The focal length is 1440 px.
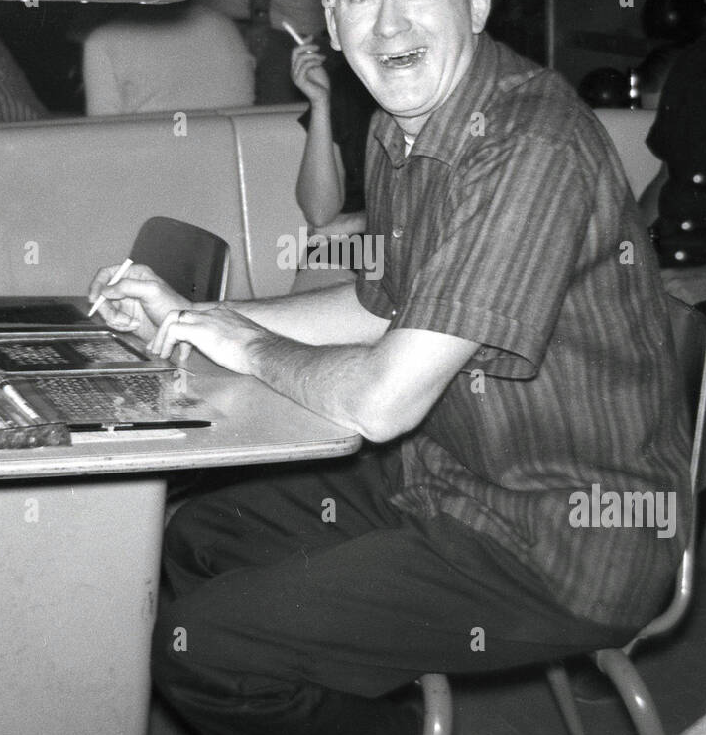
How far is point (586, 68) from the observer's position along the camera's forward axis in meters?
6.28

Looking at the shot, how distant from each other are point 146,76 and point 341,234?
0.87m

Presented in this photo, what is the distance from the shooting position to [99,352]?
6.71 feet

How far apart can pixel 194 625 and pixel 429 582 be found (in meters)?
0.30

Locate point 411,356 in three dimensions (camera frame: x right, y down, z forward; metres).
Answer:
(0.07, -0.01, 1.73)

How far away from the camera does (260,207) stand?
350cm

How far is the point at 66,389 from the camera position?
1.82m

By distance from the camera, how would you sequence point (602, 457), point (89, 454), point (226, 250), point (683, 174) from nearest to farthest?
point (89, 454)
point (602, 457)
point (226, 250)
point (683, 174)

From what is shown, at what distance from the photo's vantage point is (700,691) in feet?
9.16

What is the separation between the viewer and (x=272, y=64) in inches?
193

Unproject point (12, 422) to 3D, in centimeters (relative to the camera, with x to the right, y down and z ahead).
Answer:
(-40, 6, 168)

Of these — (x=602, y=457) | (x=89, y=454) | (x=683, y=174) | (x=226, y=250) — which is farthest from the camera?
(x=683, y=174)

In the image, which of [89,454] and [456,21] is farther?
[456,21]

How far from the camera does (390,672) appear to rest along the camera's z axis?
183cm

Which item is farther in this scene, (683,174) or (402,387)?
(683,174)

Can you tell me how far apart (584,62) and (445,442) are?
4.60 meters

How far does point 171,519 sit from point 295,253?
51.7 inches

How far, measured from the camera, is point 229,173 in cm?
348

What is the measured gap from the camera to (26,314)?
2.30 m

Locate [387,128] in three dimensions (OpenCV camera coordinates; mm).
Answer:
(51, -355, 2116)

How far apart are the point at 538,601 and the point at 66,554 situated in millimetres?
604

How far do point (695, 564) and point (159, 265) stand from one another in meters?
1.09

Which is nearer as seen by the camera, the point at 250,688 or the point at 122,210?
the point at 250,688
